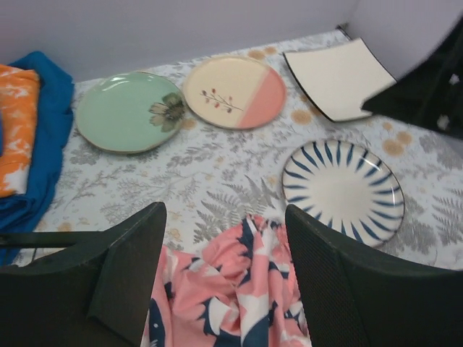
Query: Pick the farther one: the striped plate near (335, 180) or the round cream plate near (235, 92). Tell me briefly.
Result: Probably the round cream plate.
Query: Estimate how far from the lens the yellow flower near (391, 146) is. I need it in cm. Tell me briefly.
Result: It's 53.8 centimetres away.
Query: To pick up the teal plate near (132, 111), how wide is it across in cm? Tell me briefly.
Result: Best guess: 19.4 centimetres.
